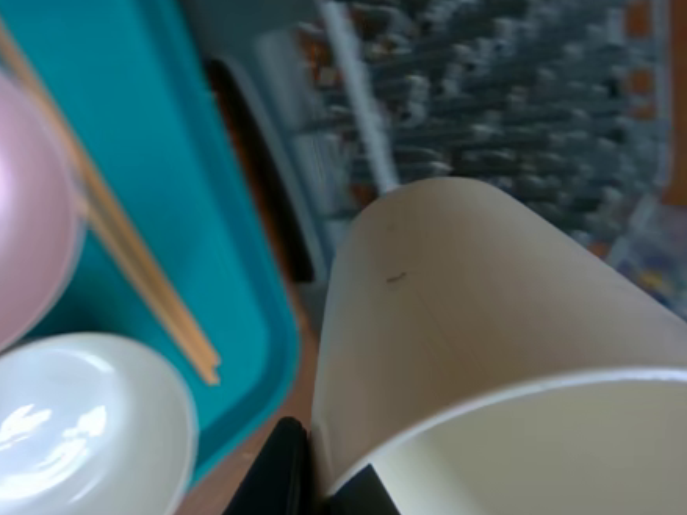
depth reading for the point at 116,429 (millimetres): 261
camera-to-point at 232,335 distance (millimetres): 314
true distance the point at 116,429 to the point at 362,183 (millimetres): 188
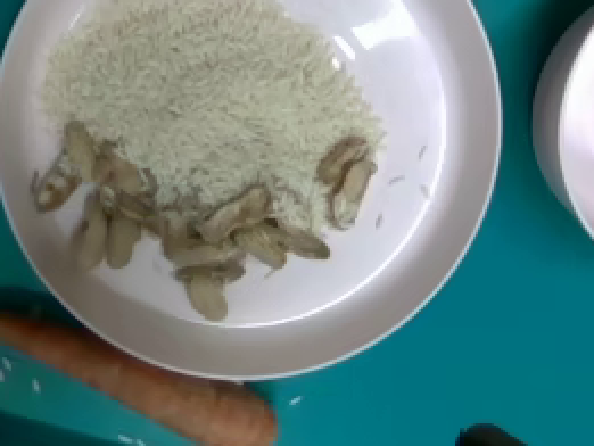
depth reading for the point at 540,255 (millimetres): 319
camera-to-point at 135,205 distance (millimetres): 277
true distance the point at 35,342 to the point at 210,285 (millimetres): 73
